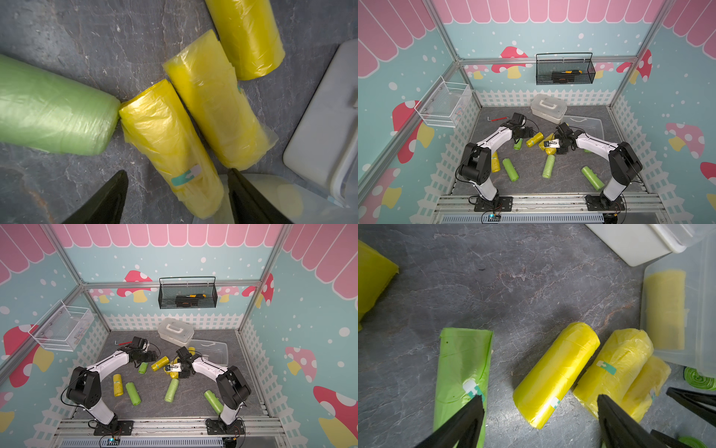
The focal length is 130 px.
Query: Give me the range from the camera to the spot at pixel x=396, y=418. In inches, please. Just the number.
Result: 5.5
Query: How far is the green roll at x=462, y=363 from where the picture was taken? In inches, please. Just the number.
Result: 4.6
Query: Work out whether the spot at pixel x=537, y=347 or the spot at pixel x=538, y=395 is the more distant one.
Result: spot at pixel x=537, y=347
Query: Estimate how far from the lens the spot at pixel x=441, y=395 is. In inches, please. Just the number.
Result: 4.6
